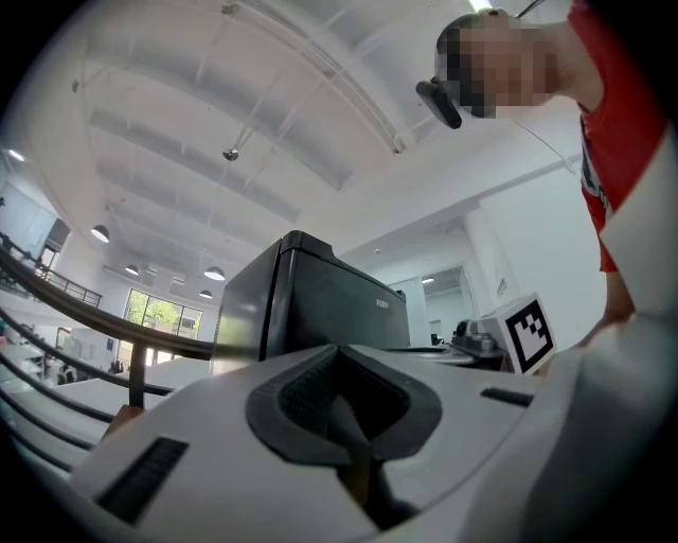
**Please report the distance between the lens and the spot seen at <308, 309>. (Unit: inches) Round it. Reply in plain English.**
Around 7 in.

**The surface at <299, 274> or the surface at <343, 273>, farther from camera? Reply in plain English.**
The farther one is the surface at <343, 273>.

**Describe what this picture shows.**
A fisheye view from a gripper shows a black boxy appliance, a white block with a black-and-white marker, a person in a red top leaning in, and a bright room with a high white ceiling and a railing.

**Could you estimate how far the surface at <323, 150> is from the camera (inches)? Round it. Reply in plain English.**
Its depth is about 88 in.

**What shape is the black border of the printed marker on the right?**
Square

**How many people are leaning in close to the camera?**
There is one person leaning in close to the camera.

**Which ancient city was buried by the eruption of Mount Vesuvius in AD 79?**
Pompeii

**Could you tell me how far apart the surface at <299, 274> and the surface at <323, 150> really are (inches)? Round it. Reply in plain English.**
112 in

